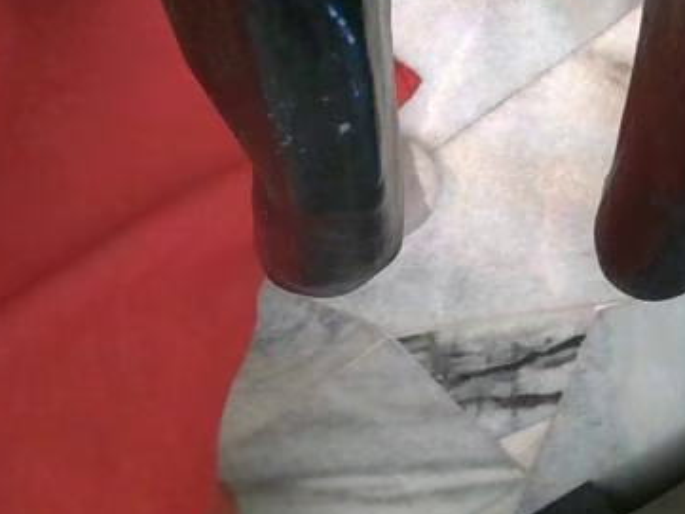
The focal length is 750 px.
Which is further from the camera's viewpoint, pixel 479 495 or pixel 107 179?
pixel 479 495

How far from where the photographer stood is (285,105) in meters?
0.062

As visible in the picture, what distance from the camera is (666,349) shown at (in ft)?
2.645

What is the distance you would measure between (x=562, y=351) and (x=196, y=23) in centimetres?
78.6

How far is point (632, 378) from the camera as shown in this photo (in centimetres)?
82.0

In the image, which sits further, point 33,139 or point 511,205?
point 511,205

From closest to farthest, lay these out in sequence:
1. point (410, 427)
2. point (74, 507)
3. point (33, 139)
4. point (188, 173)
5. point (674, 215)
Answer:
point (674, 215) → point (74, 507) → point (33, 139) → point (188, 173) → point (410, 427)

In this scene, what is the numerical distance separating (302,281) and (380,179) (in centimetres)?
2.3

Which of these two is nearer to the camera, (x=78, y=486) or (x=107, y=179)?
(x=78, y=486)

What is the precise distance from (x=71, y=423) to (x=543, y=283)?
1.809ft

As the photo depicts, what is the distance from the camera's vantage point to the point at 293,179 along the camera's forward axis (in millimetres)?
71

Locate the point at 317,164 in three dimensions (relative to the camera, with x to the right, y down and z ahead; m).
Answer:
(-0.002, -0.008, 0.069)

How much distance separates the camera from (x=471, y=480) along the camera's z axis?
2.870 ft

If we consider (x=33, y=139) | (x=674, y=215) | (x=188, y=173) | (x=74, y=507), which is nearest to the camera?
(x=674, y=215)

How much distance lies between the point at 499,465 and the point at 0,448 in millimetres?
695

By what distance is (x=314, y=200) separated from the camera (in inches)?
2.94

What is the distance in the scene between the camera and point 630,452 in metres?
0.876

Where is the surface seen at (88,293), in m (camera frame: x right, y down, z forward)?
(-0.102, 0.015, 0.317)

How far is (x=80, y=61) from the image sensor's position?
374 millimetres

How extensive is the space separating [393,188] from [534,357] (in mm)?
749

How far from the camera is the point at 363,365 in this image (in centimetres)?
78.1

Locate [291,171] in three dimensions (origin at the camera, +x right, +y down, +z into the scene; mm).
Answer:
(-5, -8, 70)

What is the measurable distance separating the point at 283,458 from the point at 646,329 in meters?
0.424
